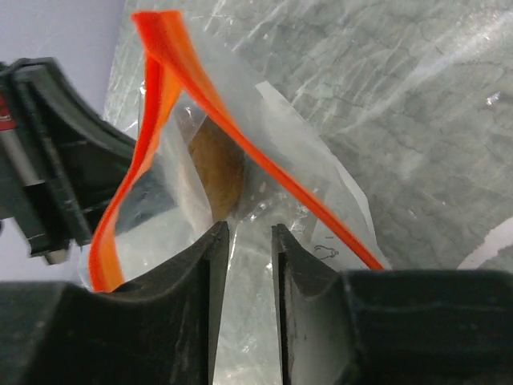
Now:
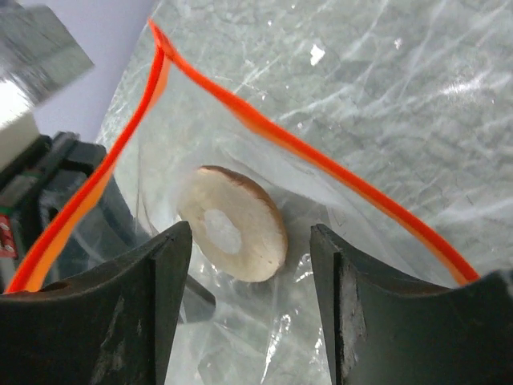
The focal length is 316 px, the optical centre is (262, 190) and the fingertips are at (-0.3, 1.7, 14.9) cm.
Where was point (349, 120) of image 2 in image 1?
[311, 11]
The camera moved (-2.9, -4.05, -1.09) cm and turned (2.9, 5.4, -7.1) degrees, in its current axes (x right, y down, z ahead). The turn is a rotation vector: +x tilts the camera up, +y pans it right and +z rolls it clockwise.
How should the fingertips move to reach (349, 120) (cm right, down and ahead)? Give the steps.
In image 1: (311, 11)
Lens distortion: small
With the camera's turn undone = (311, 11) rotated by (-2.9, -5.4, 7.1) degrees = (300, 39)
Shift in y = 39 - 120 = -81 px
Pixels from centre = 39 - 190 = -151 px
Depth = (focal length * move down - pixels from centre * move ahead) / shift = (316 * (-4.05) - (-151) * (-1.09)) / (-81) = (-1279.8 - 164.59) / (-81) = -1444.39 / (-81) = 17.8 cm
Right of the camera = (x - centre x) * depth / focal length = (349 - 262) * 17.8 / 316 = 4.9 cm
Down from the camera = (y - centre y) * depth / focal length = (120 - 190) * 17.8 / 316 = -3.9 cm
Offset = (right, down, depth) - fingertips = (4.9, -3.9, 17.8) - (-0.3, 1.7, 14.9) = (5.2, -5.6, 2.9) cm
If I closed now, would that point be between the fingertips? no
